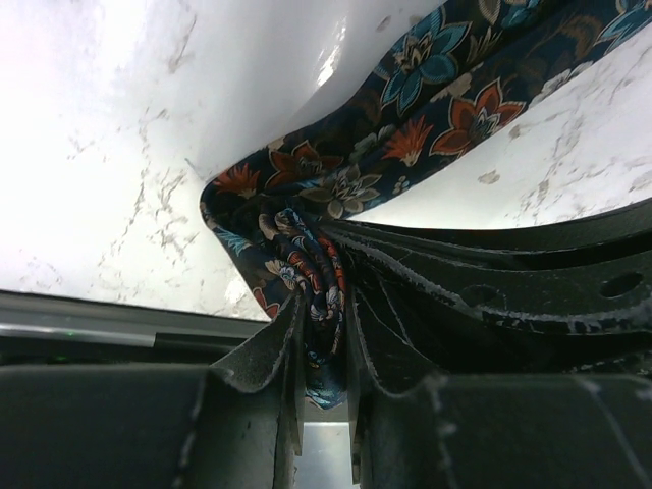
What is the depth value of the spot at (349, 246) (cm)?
Around 14.0 centimeters.
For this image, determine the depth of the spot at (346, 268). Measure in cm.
Around 13.8 centimeters.
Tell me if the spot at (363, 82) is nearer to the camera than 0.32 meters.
Yes.
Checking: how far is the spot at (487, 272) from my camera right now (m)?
Around 0.108 meters.
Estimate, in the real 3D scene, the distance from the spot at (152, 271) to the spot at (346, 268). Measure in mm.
Around 117 millimeters.
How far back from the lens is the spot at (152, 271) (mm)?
Around 203 millimeters.
